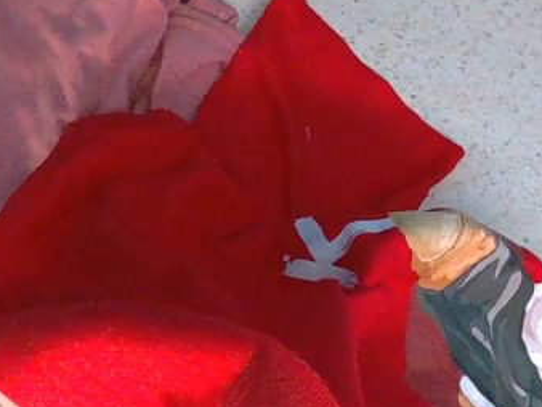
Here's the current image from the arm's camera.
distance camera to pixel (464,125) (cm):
45.6
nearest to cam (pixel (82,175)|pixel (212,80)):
pixel (82,175)
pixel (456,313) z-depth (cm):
33.1
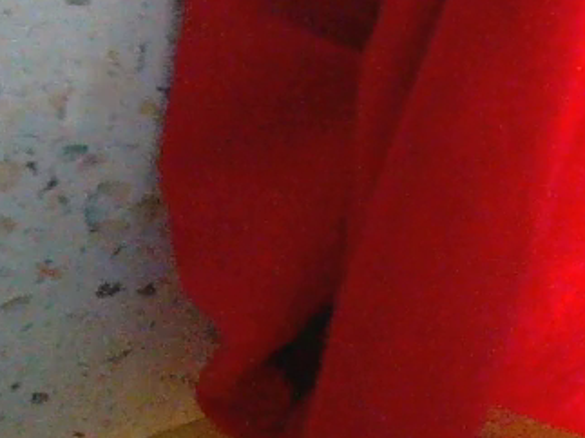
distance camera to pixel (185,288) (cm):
8.3
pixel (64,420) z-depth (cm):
8.7
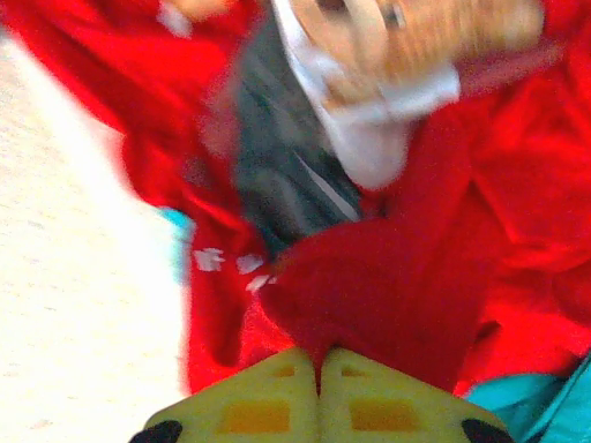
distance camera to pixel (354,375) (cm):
7.8
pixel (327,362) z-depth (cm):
8.3
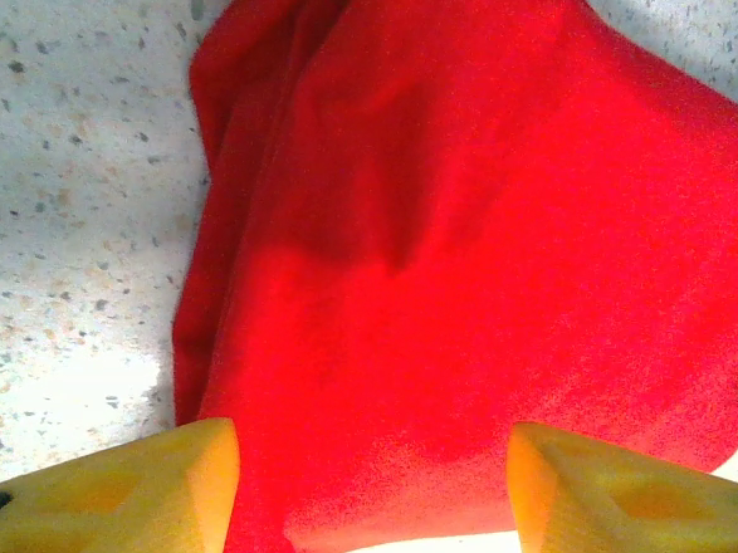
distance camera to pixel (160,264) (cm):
12.9
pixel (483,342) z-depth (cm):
14.5
